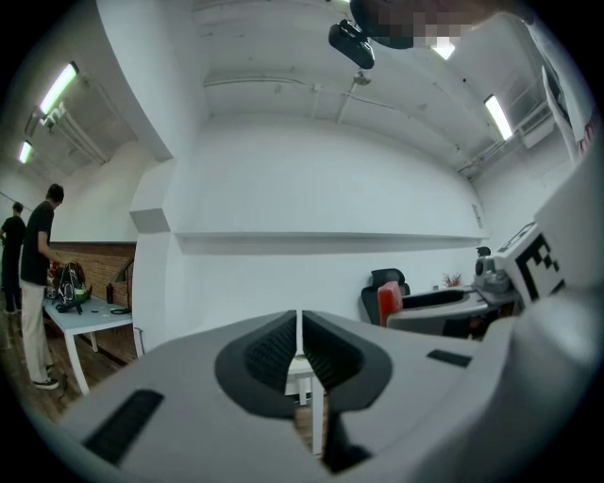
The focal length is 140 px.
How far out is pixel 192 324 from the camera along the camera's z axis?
877mm

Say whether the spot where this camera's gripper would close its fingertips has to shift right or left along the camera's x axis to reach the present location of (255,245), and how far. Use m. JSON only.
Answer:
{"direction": "left", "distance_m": 0.389}

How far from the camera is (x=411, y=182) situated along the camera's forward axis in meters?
1.474

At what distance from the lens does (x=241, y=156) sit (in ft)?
3.809

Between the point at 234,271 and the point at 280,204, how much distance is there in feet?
2.117

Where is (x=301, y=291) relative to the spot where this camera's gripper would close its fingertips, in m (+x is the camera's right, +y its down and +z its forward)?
(-0.013, 0.349, 0.984)

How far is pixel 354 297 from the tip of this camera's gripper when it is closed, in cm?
121.1

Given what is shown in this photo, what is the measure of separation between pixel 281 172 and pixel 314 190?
336 millimetres

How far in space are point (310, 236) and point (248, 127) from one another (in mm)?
1393

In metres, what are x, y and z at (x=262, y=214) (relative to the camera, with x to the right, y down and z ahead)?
(-0.300, -0.206, 1.054)

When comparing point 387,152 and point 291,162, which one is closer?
point 291,162

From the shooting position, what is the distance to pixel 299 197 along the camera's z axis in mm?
1141

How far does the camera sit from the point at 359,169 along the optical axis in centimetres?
134.7

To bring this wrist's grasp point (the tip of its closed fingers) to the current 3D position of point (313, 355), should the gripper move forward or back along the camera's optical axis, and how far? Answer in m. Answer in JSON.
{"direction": "back", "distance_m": 0.023}

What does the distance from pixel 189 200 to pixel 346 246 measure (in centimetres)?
142.5

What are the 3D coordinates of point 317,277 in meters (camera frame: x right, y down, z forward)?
(0.127, 0.299, 1.142)

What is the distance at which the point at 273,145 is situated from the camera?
124.9 centimetres

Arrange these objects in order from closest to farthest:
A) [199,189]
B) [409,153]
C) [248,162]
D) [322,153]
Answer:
[199,189] → [248,162] → [322,153] → [409,153]

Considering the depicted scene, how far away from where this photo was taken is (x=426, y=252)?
1.403 metres

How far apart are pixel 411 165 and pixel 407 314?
2363mm

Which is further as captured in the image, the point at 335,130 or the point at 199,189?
the point at 335,130

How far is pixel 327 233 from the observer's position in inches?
44.67

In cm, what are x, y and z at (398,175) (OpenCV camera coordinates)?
(117.8, -80.2, 145.3)

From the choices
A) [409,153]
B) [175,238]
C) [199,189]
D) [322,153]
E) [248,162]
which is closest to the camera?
[175,238]

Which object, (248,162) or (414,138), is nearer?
(248,162)

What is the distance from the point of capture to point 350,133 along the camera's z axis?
150.9cm

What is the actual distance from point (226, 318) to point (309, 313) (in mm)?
1170
